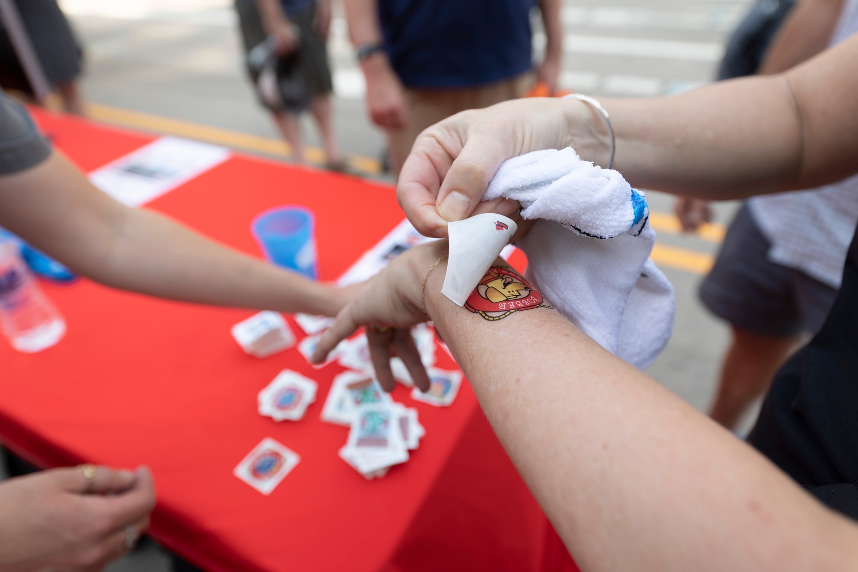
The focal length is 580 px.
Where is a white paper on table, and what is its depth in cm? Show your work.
Pixel: (156, 170)
Edges: (98, 187), (228, 149)
Size in pixels = sqrt((228 - 98)^2 + (187 - 149)^2) = 135 px
Physical size ≈ 23.7 cm
Distance from the camera = focal length * physical size / size in pixels = 580 * 23.7 / 135 = 101.8 cm
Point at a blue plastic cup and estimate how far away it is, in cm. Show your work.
Pixel: (288, 238)
Edges: (266, 210), (317, 278)
Size in pixels = sqrt((317 - 266)^2 + (278 - 210)^2) = 85 px
Physical size ≈ 11.0 cm
Distance from the camera = focal length * physical size / size in pixels = 580 * 11.0 / 85 = 75.1 cm
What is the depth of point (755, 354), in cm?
85.5
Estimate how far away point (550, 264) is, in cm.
47.8
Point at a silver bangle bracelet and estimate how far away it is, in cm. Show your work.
Pixel: (603, 114)
Edges: (580, 93), (613, 164)
Size in pixels = sqrt((613 - 580)^2 + (164 - 93)^2) = 78 px
Physical size ≈ 6.8 cm
Distance from the camera = focal length * physical size / size in pixels = 580 * 6.8 / 78 = 50.6 cm
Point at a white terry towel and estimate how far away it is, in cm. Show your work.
Pixel: (590, 250)
Edges: (529, 152), (657, 355)
Size in pixels = sqrt((657 - 529)^2 + (355 - 152)^2) = 240 px
Physical size ≈ 19.2 cm
Distance from the camera = focal length * physical size / size in pixels = 580 * 19.2 / 240 = 46.4 cm
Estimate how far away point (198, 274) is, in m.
0.634
